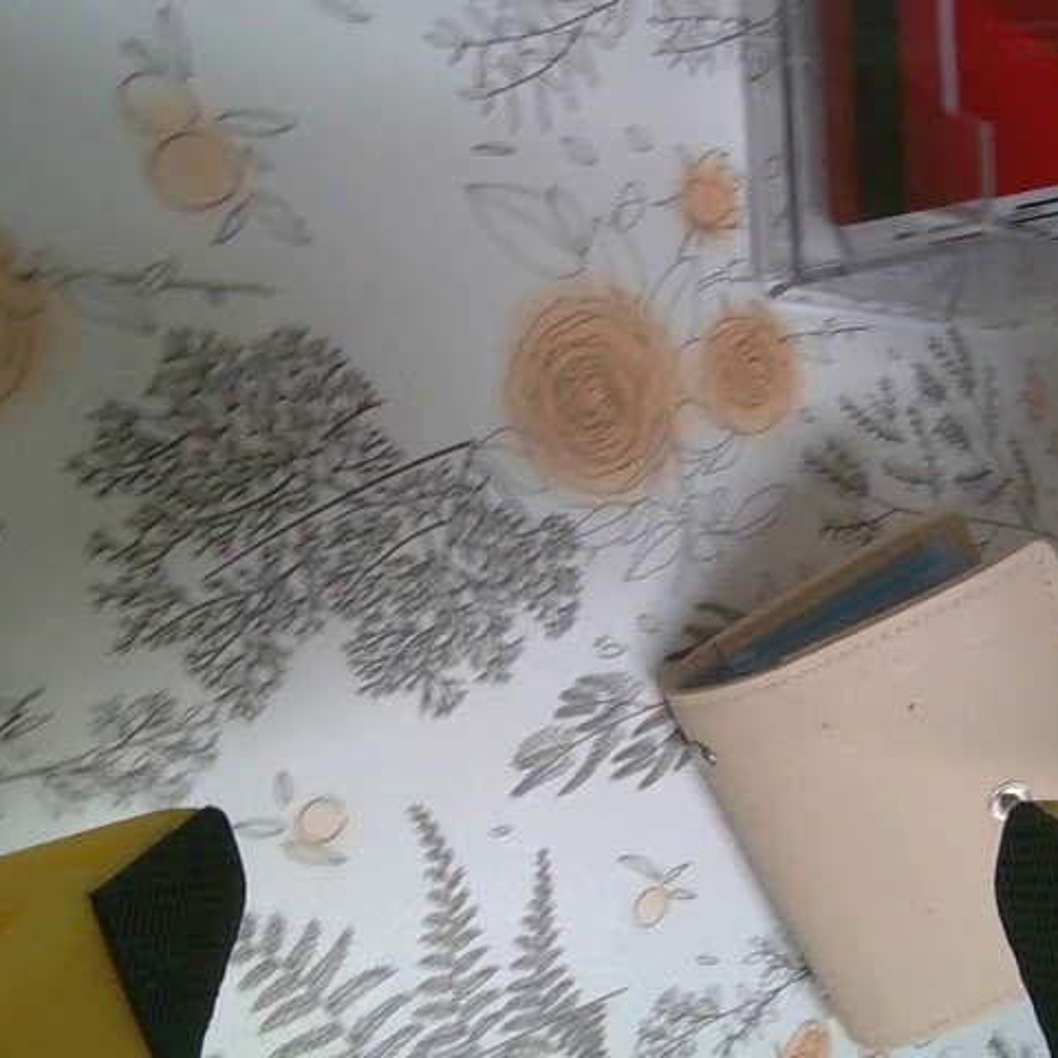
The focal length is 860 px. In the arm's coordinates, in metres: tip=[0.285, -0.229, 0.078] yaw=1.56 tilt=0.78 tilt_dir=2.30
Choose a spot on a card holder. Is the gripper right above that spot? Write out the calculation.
Card holder: at (873, 717)
Spot straight below the gripper: (396, 750)
Offset right in the picture ~ 0.083 m
Offset up in the picture ~ 0.001 m
Picture right, in the arm's axes = (cos(yaw), sin(yaw)) = (cos(1.56), sin(1.56)) = (0.011, 1.000)
Picture up, in the arm's axes = (-sin(yaw), cos(yaw)) = (-1.000, 0.011)
Move = offset right * picture right + offset up * picture up = 0.083 * (0.011, 1.000) + 0.001 * (-1.000, 0.011) = (0.000, 0.083) m
New position = tip + move = (0.285, -0.229) + (0.000, 0.083) = (0.285, -0.146) m
Length of the move = sqrt(0.000**2 + 0.083**2) = 0.083 m
Lined up (within 0.02 m)? 0.083 >= 0.02, so no
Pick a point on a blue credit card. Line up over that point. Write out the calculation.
Blue credit card: at (929, 567)
Spot straight below the gripper: (396, 750)
Offset right in the picture ~ 0.102 m
Offset up in the picture ~ 0.029 m
Picture right, in the arm's axes = (cos(yaw), sin(yaw)) = (cos(1.56), sin(1.56)) = (0.011, 1.000)
Picture up, in the arm's axes = (-sin(yaw), cos(yaw)) = (-1.000, 0.011)
Move = offset right * picture right + offset up * picture up = 0.102 * (0.011, 1.000) + 0.029 * (-1.000, 0.011) = (-0.028, 0.102) m
New position = tip + move = (0.285, -0.229) + (-0.028, 0.102) = (0.257, -0.127) m
Length of the move = sqrt((-0.028)**2 + 0.102**2) = 0.106 m
Already lined up (within 0.02 m)? 0.106 >= 0.02, so no
